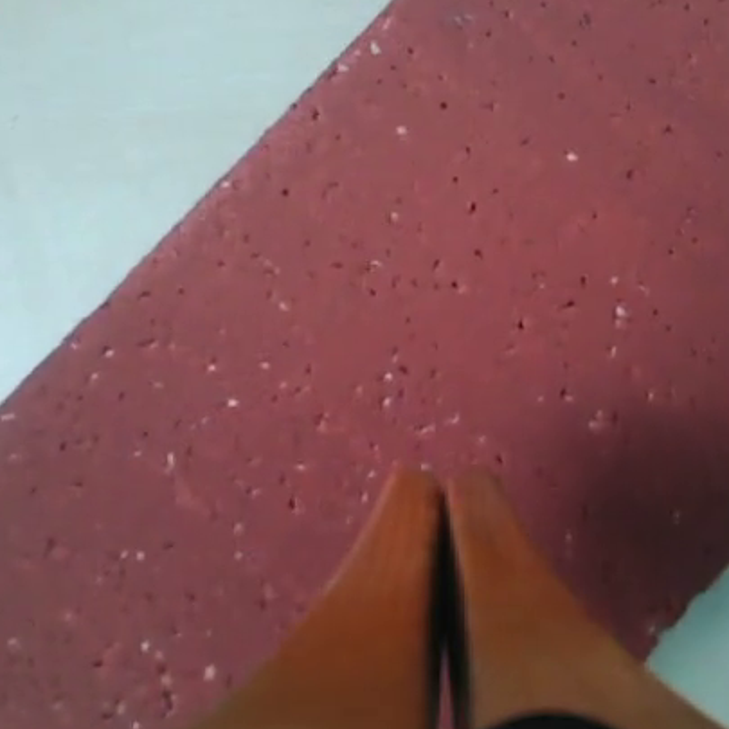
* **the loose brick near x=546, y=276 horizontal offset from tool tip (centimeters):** 2.1 right
